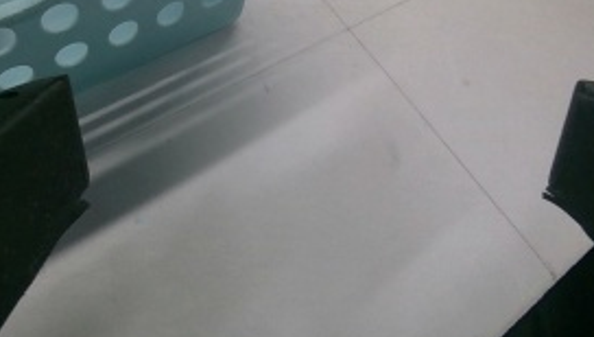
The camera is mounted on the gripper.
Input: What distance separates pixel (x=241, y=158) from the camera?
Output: 0.145 m
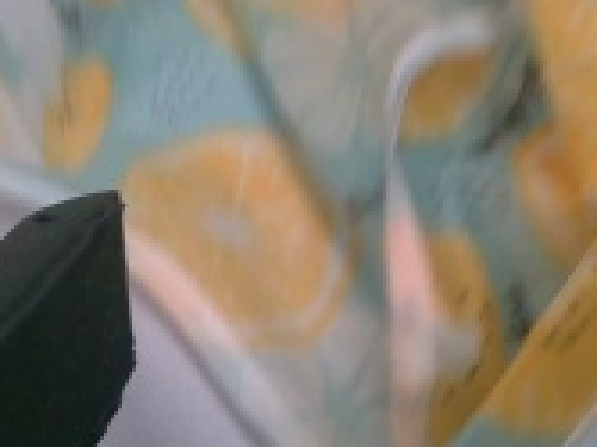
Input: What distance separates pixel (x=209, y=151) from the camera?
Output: 0.172 m
